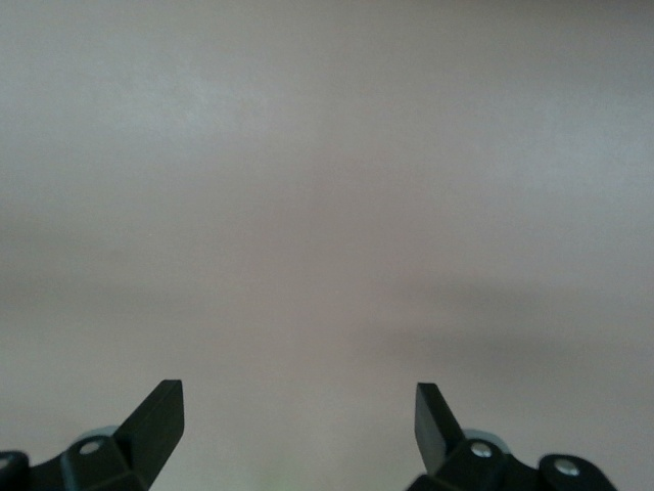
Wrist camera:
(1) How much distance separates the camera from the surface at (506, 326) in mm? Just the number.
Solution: 566
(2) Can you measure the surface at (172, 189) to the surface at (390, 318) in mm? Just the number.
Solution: 357
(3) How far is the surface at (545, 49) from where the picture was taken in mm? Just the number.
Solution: 500
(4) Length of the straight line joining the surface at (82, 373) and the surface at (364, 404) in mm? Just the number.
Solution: 434
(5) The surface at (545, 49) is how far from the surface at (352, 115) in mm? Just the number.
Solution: 258
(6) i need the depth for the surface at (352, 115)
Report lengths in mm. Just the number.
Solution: 522
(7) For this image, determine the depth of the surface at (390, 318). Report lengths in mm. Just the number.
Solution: 570
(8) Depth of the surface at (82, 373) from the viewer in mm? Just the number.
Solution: 601
